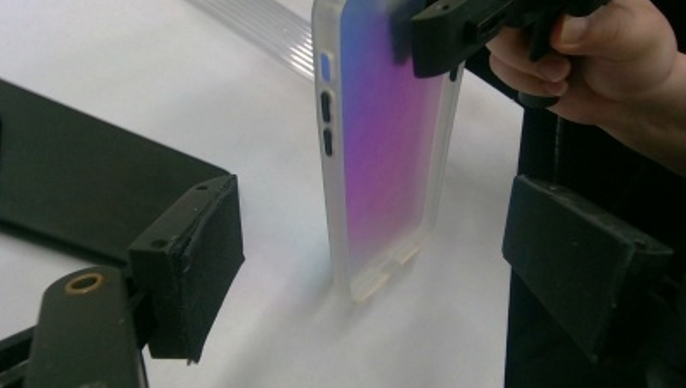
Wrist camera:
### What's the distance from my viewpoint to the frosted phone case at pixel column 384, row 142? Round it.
15 centimetres

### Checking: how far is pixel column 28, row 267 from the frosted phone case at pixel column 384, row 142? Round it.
16 centimetres

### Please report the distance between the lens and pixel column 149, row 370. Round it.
15 centimetres

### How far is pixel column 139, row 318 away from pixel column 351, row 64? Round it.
9 centimetres

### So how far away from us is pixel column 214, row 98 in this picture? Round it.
27 centimetres

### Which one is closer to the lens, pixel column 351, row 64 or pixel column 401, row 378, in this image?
Pixel column 351, row 64

